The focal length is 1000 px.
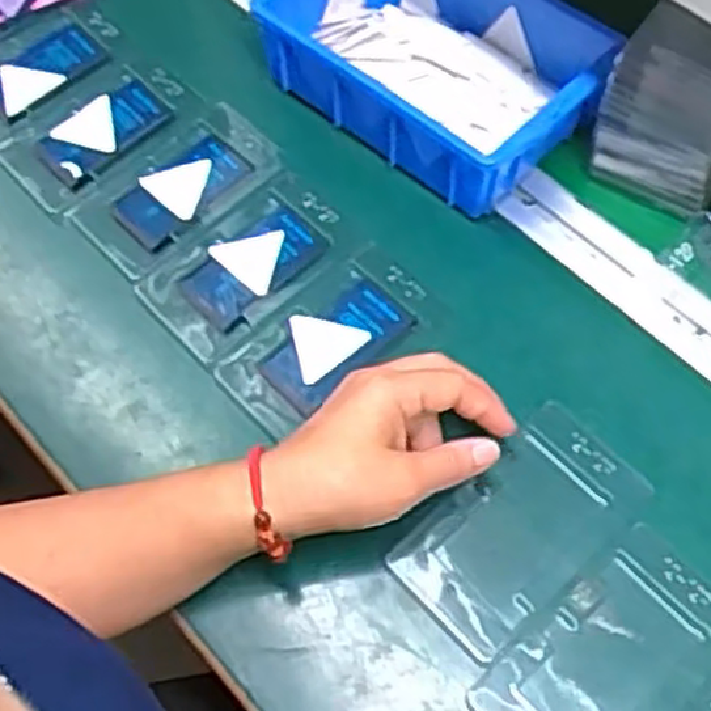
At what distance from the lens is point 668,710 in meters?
0.480

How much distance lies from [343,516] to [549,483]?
122mm

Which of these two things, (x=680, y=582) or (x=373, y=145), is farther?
(x=373, y=145)

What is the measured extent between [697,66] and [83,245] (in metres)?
0.382

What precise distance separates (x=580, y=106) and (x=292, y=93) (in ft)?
0.611

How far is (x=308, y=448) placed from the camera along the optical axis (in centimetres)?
47.9

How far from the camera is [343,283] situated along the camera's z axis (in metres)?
0.592

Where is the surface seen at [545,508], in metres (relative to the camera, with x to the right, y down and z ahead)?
(0.099, 0.080, 0.527)

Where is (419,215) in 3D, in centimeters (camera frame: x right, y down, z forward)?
(3.9, -8.6, 61.6)

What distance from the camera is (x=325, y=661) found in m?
0.500

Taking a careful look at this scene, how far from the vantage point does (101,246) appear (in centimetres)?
62.5

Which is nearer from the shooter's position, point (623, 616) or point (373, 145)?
point (623, 616)

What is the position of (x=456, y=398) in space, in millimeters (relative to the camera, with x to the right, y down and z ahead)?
(50, 21, 500)

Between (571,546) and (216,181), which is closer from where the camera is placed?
(571,546)

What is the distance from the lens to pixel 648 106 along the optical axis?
57.8 cm

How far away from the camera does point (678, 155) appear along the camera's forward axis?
600 millimetres

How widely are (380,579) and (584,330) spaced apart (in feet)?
0.613

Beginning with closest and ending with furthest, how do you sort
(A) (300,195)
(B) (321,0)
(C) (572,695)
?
(C) (572,695) → (A) (300,195) → (B) (321,0)

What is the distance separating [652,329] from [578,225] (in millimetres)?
84

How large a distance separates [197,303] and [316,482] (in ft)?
0.562

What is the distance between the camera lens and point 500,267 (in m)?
0.598

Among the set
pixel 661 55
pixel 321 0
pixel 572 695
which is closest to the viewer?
pixel 572 695

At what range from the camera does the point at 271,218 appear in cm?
61.5
